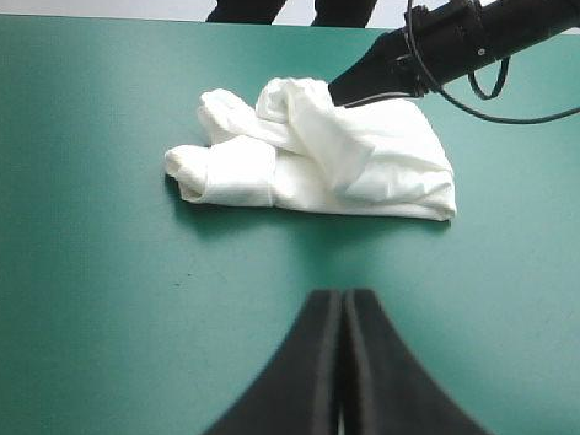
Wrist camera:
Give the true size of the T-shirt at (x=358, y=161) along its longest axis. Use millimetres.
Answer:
about 248 millimetres
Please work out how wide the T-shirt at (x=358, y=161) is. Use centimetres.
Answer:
about 13.7 centimetres
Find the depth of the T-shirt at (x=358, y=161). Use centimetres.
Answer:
about 57.4 centimetres
